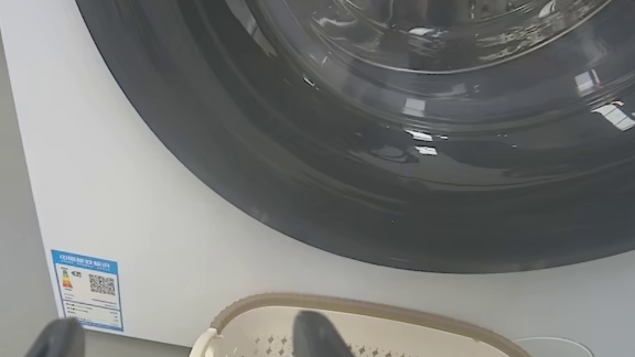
- the spot at pixel (x=262, y=117) distance from lens (inches): 14.2
- less depth (the spot at pixel (x=23, y=289) vs the spot at pixel (x=611, y=186)): spot at pixel (x=611, y=186)
- camera-to-washing machine door at (x=490, y=213) distance (inches): 15.2
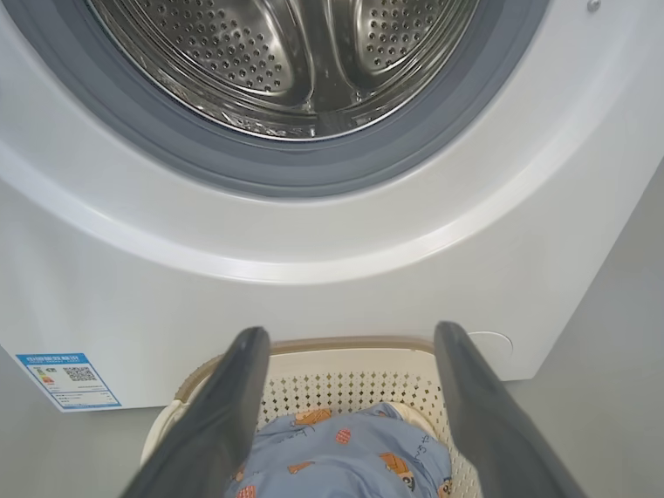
- the steel drum at (x=284, y=34) distance from lens (inches): 11.5
- less depth (the spot at pixel (x=8, y=209) vs the spot at pixel (x=481, y=281)): spot at pixel (x=8, y=209)
- camera-to-spot at pixel (x=146, y=153) distance (inches): 12.2
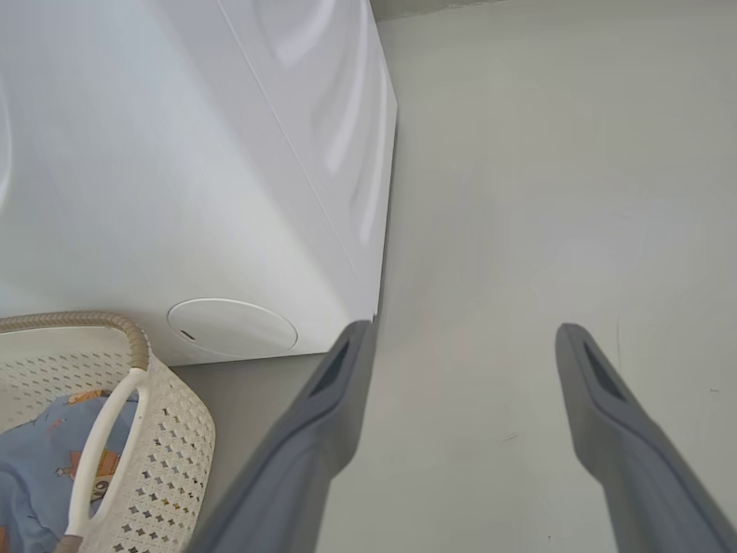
- the spot at pixel (x=402, y=297) distance from lens (inches): 19.1
- less depth (the spot at pixel (x=16, y=338) vs the spot at pixel (x=444, y=470)): spot at pixel (x=444, y=470)
- camera-to-round white cover at (x=232, y=327) distance (inches): 16.6
